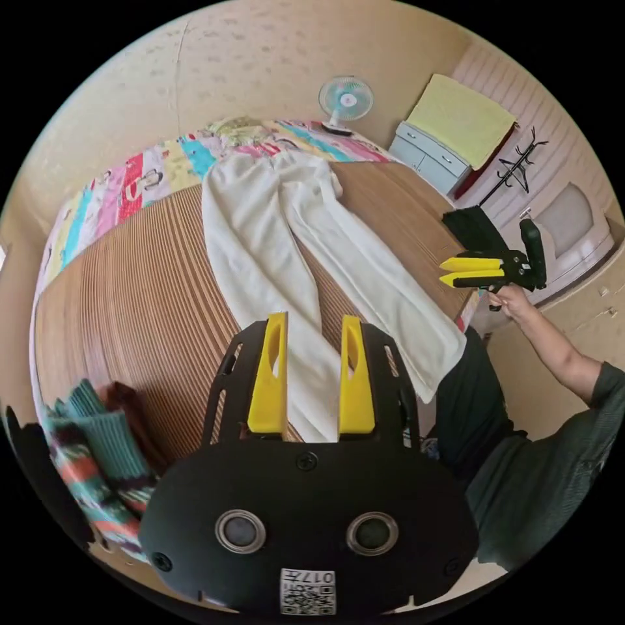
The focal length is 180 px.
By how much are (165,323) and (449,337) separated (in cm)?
64.9

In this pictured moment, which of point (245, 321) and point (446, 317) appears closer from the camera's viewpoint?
point (245, 321)

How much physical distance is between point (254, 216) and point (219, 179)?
0.874ft

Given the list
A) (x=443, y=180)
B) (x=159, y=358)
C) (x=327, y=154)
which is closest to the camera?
(x=159, y=358)

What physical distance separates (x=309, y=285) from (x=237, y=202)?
1.080ft

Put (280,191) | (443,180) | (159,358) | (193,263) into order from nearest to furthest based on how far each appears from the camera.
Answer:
(159,358), (193,263), (280,191), (443,180)

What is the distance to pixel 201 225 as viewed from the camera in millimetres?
386

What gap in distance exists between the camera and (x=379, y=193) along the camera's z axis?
25.48 inches

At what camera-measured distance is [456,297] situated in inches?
20.20

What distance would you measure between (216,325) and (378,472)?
0.335 m

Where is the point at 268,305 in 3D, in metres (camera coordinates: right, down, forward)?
(-0.085, -0.025, 0.329)

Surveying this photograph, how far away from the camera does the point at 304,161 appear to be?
58.8cm

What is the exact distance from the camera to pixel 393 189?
2.268ft

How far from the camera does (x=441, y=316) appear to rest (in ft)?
1.361

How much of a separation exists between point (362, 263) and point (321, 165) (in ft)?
1.628

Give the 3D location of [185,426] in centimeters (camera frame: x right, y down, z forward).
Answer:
(-21.8, 18.0, 23.3)

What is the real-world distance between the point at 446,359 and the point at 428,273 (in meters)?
0.279

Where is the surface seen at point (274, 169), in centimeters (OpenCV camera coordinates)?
(-14.6, -53.8, 52.3)

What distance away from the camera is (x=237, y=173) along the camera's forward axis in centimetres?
47.6

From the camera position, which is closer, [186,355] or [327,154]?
[186,355]

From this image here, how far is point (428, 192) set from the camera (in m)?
0.796

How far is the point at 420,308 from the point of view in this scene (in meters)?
0.416
